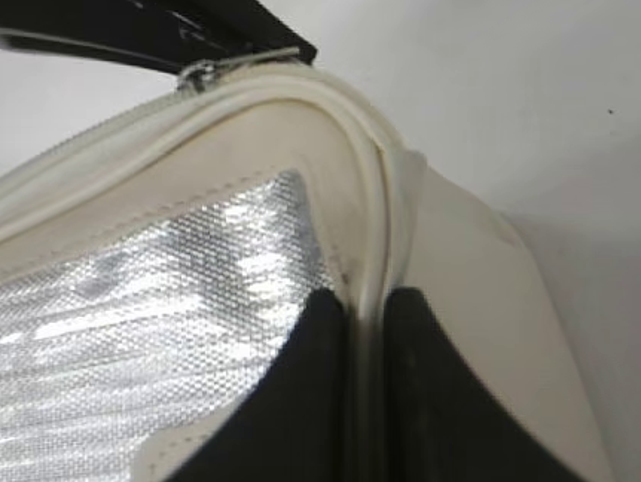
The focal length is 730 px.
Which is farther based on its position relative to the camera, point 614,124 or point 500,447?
point 614,124

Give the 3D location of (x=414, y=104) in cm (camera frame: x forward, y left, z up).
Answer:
(27.1, -3.5, 5.1)

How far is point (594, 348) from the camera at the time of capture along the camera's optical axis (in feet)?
0.73

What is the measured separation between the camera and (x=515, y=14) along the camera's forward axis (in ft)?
0.84

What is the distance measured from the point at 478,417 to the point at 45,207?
10.2 centimetres

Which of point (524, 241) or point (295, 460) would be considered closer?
point (295, 460)

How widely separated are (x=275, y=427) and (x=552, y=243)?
175 millimetres

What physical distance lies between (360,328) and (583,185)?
0.15 metres

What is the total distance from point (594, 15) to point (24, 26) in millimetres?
183

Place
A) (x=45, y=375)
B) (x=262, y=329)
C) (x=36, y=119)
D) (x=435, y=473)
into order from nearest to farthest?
(x=435, y=473), (x=262, y=329), (x=45, y=375), (x=36, y=119)

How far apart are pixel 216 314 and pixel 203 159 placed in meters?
0.03

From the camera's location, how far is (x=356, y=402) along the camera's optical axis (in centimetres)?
10.1

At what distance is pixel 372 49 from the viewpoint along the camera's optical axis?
28.5 cm

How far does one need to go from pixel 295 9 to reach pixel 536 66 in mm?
112

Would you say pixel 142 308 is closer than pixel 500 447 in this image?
No

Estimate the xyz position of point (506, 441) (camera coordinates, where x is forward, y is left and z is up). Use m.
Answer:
(0.076, -0.019, -0.021)

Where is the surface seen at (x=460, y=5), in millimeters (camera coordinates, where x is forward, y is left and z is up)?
(268, -53, 89)

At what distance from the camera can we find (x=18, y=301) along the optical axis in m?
0.15

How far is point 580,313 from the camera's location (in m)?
0.23

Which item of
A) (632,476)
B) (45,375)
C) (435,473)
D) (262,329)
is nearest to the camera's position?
(435,473)

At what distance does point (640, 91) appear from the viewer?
0.749 ft

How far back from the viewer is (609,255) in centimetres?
22.6

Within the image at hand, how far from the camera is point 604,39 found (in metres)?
0.24
